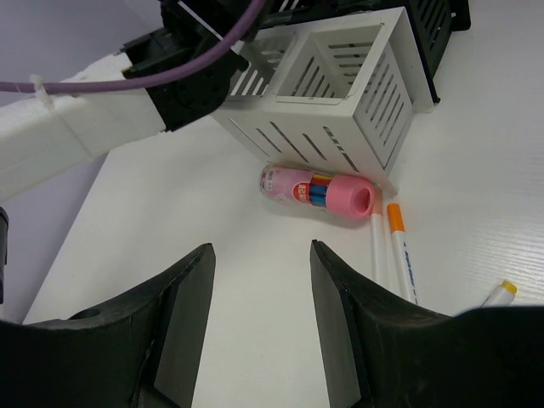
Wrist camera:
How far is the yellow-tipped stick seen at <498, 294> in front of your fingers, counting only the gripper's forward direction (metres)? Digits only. 0.028
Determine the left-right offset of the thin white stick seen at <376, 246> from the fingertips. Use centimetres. 10.5 to the right
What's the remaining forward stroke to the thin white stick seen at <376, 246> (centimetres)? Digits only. 9.5
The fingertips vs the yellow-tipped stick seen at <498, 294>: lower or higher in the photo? Higher.
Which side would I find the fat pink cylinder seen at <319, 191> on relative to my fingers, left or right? right
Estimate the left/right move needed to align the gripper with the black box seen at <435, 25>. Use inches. 6.5 to the right
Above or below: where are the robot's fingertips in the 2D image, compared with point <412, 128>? Below.
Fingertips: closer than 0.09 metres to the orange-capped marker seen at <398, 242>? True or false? False.
